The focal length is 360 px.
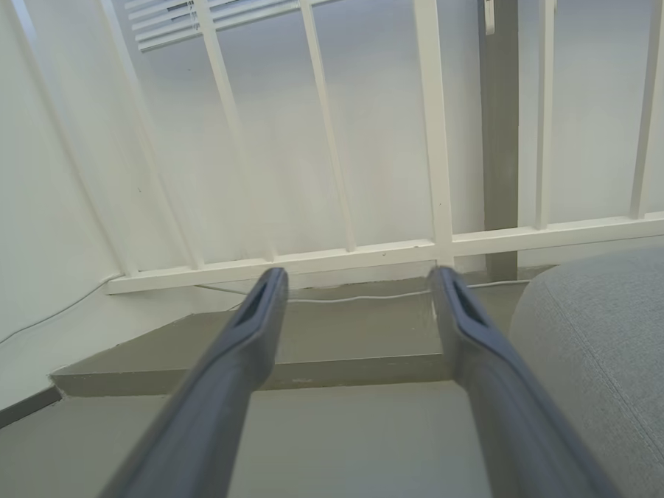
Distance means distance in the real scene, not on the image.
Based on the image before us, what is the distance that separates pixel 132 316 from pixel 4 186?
42.5 cm

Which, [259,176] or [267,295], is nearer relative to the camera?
[267,295]

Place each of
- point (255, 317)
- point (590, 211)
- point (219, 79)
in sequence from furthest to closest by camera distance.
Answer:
point (590, 211), point (219, 79), point (255, 317)

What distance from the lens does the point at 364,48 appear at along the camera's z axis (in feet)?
2.851

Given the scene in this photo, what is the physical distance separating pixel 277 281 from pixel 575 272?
47.3 cm

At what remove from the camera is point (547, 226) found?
737mm

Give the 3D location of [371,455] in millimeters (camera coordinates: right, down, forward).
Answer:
(69, 368, 639)

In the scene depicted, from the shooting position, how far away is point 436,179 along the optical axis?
28.50 inches

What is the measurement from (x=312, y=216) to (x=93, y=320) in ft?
2.118

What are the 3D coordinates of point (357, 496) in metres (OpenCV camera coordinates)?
(0.040, 0.400, 0.578)

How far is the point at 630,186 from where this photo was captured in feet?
2.950

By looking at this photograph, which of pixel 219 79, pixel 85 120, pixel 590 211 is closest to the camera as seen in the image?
pixel 219 79

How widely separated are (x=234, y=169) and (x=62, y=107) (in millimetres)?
410

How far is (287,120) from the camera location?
3.181ft

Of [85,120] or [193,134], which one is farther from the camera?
[193,134]

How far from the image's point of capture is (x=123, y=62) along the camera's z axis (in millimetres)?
727

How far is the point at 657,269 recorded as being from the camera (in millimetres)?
390

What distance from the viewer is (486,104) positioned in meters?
0.820

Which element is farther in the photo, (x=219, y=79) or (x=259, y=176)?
(x=259, y=176)

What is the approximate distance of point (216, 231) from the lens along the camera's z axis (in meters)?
1.135

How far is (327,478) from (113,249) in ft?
2.429

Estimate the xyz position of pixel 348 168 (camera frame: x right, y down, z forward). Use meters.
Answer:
(0.044, -0.221, 0.993)

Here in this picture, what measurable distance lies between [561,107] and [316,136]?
2.013 ft
